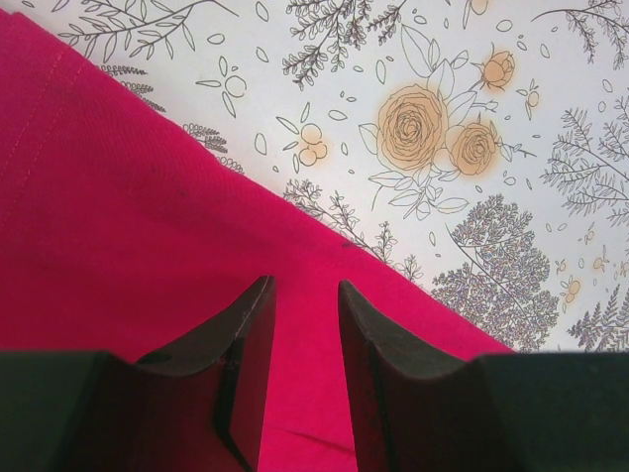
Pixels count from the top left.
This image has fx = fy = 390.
What's the z-distance of point (91,262) from the camera in mm?
=> 143
Compute the depth of point (595,62) in camera coordinates. I need it in mm.
=> 216
Please estimate how far point (91,262) lies from point (559,223). I need it in mm.
=> 257
